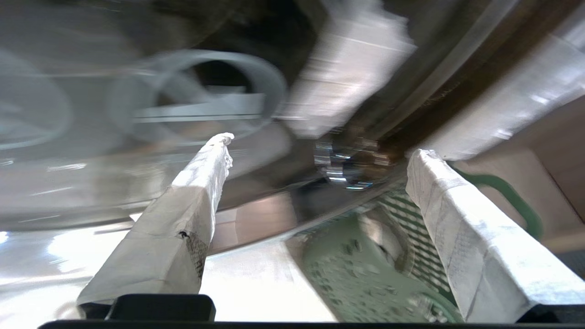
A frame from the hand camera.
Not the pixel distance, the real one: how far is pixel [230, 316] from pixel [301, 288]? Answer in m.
0.165 m

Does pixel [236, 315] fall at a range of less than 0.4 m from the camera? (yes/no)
No

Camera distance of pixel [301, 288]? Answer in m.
0.658 m

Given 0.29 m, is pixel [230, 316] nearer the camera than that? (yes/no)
No

